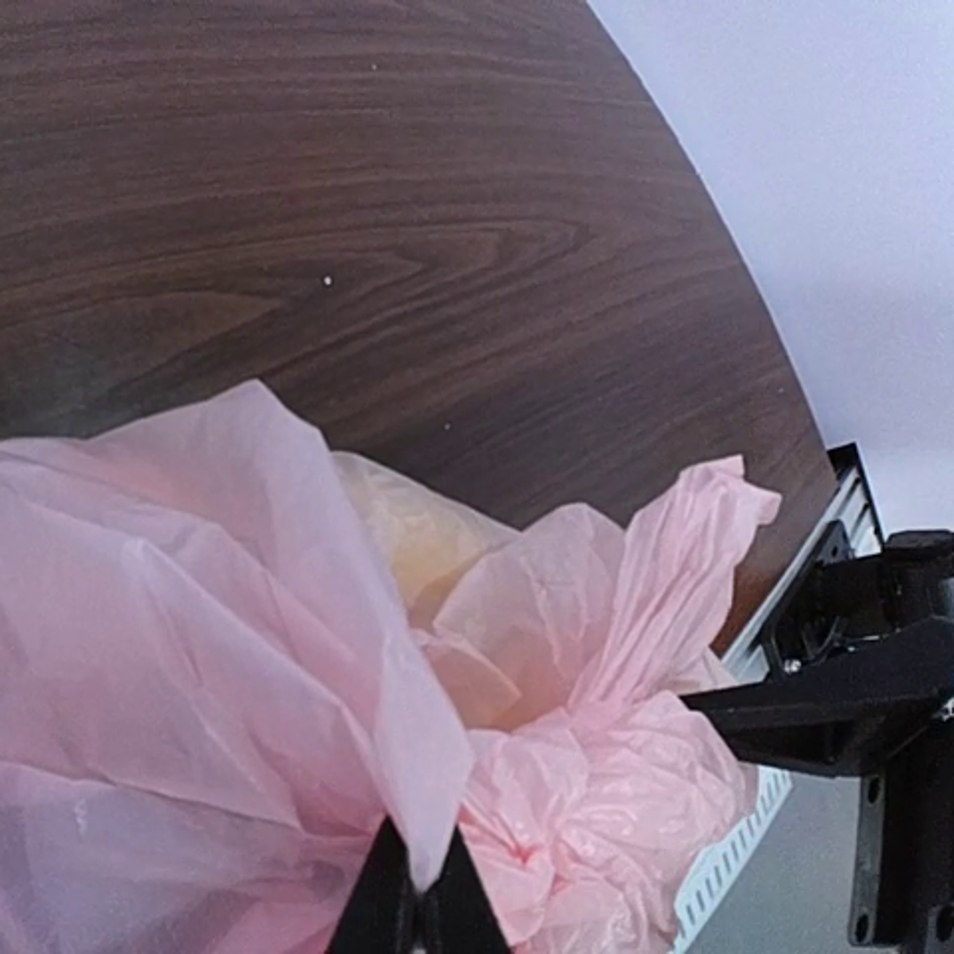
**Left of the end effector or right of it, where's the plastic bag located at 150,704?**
Left

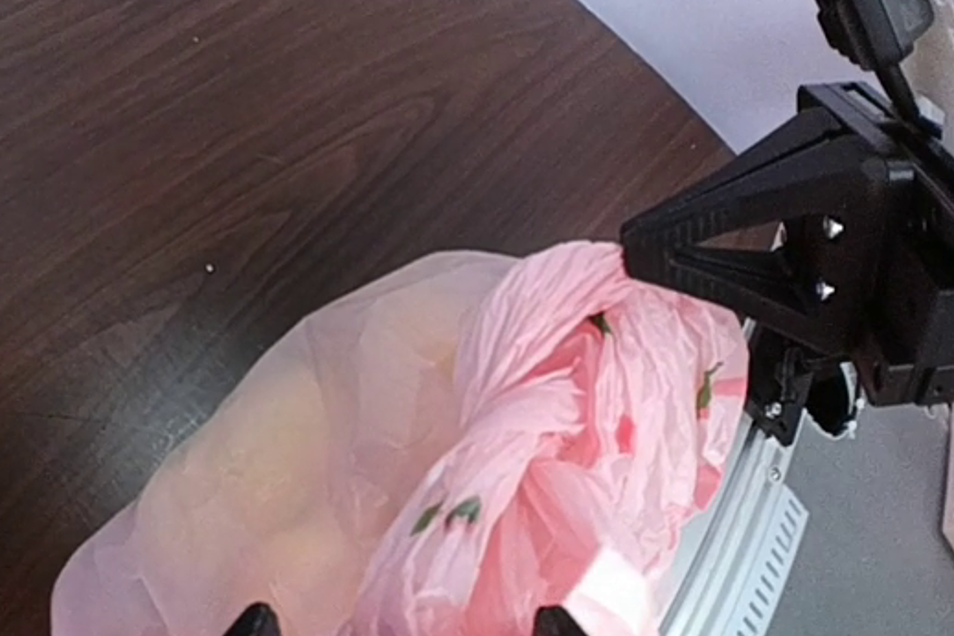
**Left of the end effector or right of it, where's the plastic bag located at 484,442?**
Right

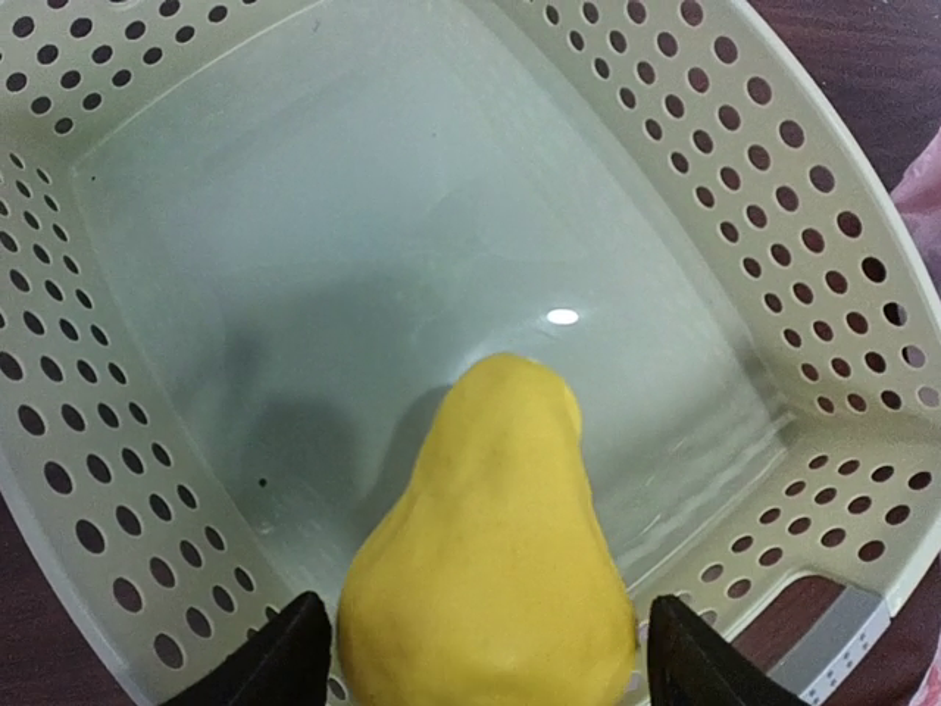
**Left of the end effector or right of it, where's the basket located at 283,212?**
Left

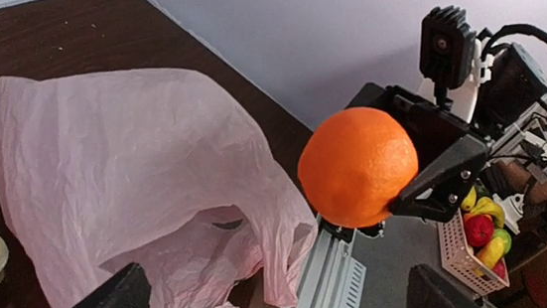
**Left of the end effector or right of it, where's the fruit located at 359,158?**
Right

